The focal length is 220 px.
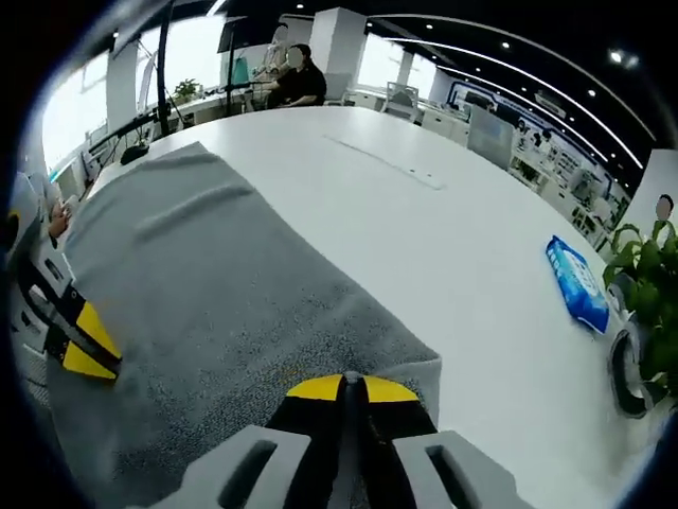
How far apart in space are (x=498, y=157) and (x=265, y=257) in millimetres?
1573

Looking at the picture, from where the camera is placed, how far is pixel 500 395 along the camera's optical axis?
0.388 feet

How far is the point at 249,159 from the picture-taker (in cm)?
30.0

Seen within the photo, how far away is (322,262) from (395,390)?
11.6 centimetres

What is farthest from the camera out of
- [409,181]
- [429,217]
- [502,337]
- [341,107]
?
[341,107]

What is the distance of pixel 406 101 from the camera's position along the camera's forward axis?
71.53 inches

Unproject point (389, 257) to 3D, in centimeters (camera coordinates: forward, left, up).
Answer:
(19.5, -3.7, 1.1)

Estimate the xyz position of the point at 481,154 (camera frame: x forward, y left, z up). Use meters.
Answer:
(1.066, -0.828, 0.711)

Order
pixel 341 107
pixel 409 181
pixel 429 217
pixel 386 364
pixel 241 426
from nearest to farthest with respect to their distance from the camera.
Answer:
1. pixel 241 426
2. pixel 386 364
3. pixel 429 217
4. pixel 409 181
5. pixel 341 107

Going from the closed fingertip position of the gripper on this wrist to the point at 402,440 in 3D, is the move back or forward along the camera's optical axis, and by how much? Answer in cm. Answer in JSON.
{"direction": "back", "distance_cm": 7.7}

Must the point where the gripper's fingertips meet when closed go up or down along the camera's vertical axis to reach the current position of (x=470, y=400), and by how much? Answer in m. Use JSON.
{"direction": "down", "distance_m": 0.033}

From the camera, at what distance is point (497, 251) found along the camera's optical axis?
0.781 feet

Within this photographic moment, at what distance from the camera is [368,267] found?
18.2cm

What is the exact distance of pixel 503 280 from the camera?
203 mm

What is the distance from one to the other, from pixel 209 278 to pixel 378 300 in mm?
131

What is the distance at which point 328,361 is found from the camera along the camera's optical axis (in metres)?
0.125

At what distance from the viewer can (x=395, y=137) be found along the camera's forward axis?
52.6cm

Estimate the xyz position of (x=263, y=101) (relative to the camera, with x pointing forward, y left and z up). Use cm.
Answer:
(147.6, 75.0, 150.3)

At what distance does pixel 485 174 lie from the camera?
488mm

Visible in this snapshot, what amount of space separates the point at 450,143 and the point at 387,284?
2.541ft

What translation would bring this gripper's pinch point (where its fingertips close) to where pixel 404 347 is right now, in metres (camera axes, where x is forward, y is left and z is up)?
(0.010, -0.026, 0.004)

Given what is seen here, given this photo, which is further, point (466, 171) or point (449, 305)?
point (466, 171)

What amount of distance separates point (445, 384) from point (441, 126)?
244.1 cm

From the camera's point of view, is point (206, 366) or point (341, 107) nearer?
point (206, 366)

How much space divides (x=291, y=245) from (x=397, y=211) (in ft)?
0.436

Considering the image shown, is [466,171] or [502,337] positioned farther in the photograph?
[466,171]

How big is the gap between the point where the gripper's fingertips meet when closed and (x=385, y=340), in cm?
2.0
